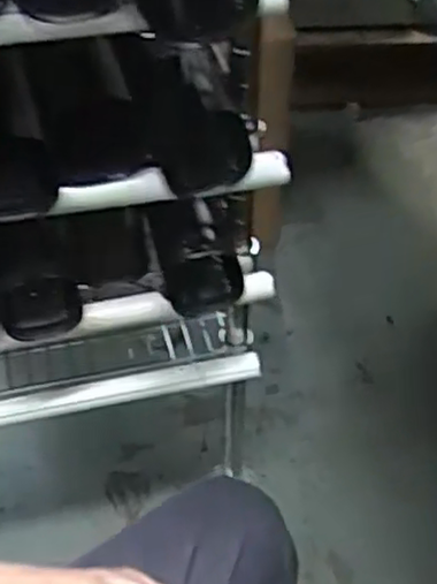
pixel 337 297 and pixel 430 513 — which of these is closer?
pixel 430 513

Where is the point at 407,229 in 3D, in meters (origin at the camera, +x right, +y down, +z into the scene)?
(0.391, -0.127, 1.625)

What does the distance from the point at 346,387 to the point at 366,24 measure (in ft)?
2.51

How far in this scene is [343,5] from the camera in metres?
1.54

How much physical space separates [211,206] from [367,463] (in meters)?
0.59

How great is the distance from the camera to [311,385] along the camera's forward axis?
119.5 centimetres

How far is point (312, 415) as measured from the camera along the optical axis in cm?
115.7

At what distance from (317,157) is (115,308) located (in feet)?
3.44

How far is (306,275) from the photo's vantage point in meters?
1.63

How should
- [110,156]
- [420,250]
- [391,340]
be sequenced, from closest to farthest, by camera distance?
[110,156]
[391,340]
[420,250]

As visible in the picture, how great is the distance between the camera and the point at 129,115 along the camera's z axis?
1.860ft

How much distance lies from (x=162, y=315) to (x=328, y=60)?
40.92 inches

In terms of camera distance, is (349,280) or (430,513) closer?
(430,513)

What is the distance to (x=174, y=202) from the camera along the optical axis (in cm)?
61.1

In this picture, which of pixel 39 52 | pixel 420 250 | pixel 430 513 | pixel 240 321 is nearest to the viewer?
pixel 39 52

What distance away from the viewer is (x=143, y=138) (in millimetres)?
586

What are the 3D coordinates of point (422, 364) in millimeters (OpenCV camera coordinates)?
(313, 110, 1179)

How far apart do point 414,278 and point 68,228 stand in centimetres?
107.1

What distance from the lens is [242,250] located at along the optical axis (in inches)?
27.80

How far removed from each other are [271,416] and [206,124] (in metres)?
0.65

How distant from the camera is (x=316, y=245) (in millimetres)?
1650

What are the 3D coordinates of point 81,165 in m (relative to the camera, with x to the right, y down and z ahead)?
(-0.100, -0.091, 0.597)

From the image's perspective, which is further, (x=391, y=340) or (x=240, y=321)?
(x=391, y=340)
